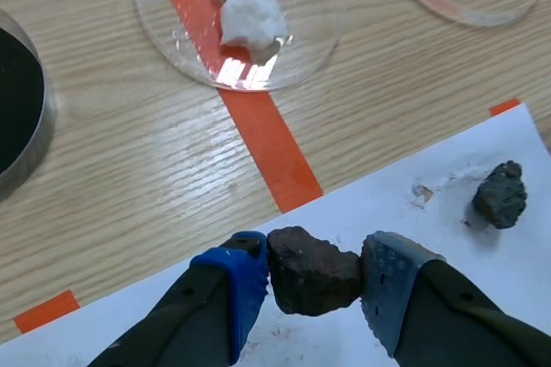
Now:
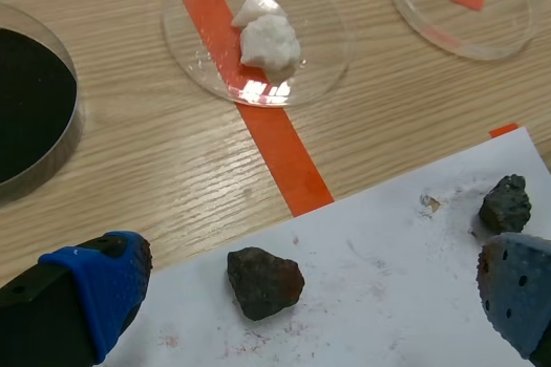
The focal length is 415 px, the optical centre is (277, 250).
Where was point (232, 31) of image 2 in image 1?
[211, 6]
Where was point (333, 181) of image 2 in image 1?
[322, 172]
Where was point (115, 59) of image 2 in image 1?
[86, 43]
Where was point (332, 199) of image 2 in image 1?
[321, 192]
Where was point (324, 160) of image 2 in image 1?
[313, 149]
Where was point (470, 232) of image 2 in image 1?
[464, 222]
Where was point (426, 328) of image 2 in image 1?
hidden
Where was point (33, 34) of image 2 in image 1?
out of view
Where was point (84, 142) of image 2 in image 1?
[57, 139]
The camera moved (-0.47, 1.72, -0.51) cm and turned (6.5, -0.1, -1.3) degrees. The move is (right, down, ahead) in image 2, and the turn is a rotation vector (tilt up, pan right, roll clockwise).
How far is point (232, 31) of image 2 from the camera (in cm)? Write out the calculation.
Match in image 1: (211, 6)
Lens distortion: small
Corrected for the turn = (211, 6) rotated by (-6.5, 0.1, 1.3) degrees = (220, 64)
Shift in y = 64 - 31 = 33 px
Pixels from centre = 64 - 250 = -186 px
Depth = (focal length · move down - pixels from centre · move ahead) / shift = (415 · 1.72 - (-186) · (-0.51)) / 33 = (713.8 - 94.86) / 33 = 618.94 / 33 = 18.8 cm
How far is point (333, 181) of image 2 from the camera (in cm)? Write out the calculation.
Match in image 1: (322, 172)
Lens distortion: small
Corrected for the turn = (322, 172) rotated by (-6.5, 0.1, 1.3) degrees = (323, 221)
Shift in y = 221 - 181 = 40 px
Pixels from centre = 221 - 250 = -29 px
Depth = (focal length · move down - pixels from centre · move ahead) / shift = (415 · 1.72 - (-29) · (-0.51)) / 40 = (713.8 - 14.79) / 40 = 699.01 / 40 = 17.5 cm
